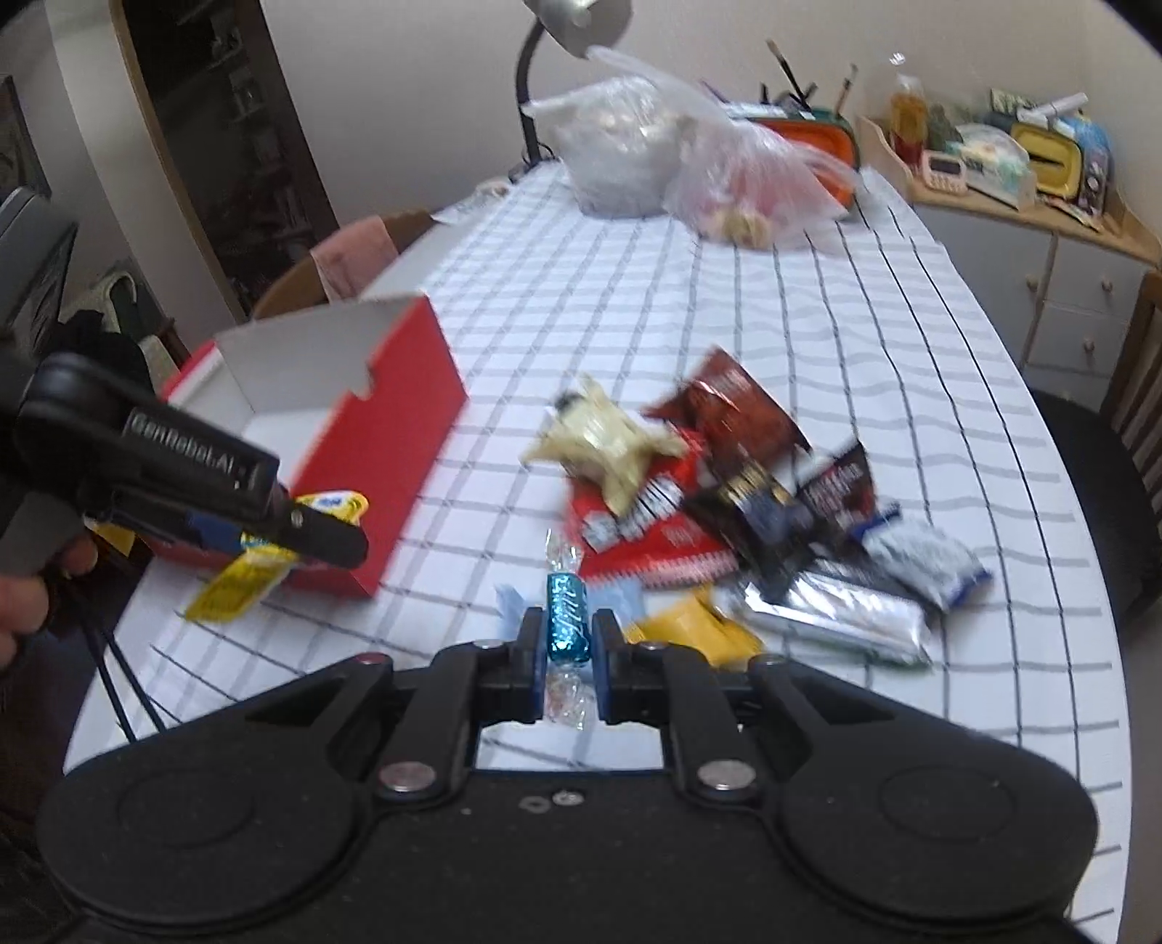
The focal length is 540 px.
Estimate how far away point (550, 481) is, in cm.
37.6
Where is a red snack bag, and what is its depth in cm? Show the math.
Location: (720, 401)
Endpoints: (685, 383), (767, 468)
Size in pixels = √((767 - 685)² + (468 - 383)²) = 118 px
True size ≈ 7.5 cm
Distance from the camera = focal length · true size / size in pixels = 540 · 7.5 / 118 = 34.3 cm
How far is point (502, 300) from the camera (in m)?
0.58
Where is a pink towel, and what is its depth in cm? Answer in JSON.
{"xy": [353, 257], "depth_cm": 85.2}
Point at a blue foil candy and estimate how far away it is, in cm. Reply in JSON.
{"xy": [566, 614], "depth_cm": 13.4}
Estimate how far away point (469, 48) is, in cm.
81.8
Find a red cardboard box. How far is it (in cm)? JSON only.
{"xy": [348, 404], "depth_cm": 30.6}
